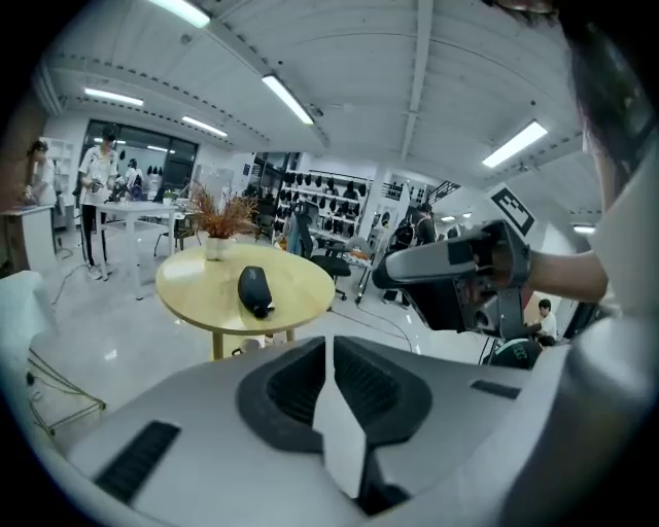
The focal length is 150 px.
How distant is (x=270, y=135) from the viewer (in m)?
3.278

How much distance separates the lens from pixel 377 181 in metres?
3.204

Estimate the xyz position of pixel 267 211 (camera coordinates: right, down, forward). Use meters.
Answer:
(-1.773, -1.400, 4.082)

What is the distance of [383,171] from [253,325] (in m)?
3.808

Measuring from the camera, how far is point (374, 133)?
247.4 centimetres

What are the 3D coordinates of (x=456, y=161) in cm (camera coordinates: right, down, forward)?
(249.3, -198.1, 223.6)

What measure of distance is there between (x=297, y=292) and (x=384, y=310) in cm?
180.9

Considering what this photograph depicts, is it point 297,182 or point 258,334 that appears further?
point 297,182

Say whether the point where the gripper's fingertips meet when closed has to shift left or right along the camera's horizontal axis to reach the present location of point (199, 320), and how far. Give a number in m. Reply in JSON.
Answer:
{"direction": "left", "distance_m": 0.255}

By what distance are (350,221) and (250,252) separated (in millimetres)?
2594

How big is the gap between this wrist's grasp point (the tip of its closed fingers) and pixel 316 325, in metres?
1.419

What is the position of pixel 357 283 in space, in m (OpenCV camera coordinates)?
(0.474, 0.387, 2.632)

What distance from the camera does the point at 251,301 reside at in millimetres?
294

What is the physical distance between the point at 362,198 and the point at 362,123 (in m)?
1.435

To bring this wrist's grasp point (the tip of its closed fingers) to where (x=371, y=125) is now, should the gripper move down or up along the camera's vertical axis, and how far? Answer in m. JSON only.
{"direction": "up", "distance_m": 2.529}

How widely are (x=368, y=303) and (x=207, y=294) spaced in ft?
6.552

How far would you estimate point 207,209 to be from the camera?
38.8 centimetres

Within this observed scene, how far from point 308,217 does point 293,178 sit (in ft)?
7.030

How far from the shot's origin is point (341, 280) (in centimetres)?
256.9

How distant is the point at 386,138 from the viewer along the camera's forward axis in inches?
99.04

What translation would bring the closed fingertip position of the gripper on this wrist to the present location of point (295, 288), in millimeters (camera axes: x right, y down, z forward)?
(-115, 30, 350)

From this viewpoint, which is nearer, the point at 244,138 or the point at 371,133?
the point at 371,133

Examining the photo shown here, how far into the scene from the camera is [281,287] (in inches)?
17.43

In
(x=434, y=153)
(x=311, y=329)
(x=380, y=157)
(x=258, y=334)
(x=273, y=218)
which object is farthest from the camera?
(x=273, y=218)

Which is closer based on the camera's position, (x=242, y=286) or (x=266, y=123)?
(x=242, y=286)

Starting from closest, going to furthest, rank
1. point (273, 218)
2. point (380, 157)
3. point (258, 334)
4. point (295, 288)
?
point (258, 334), point (295, 288), point (380, 157), point (273, 218)

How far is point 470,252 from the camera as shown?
0.354 ft
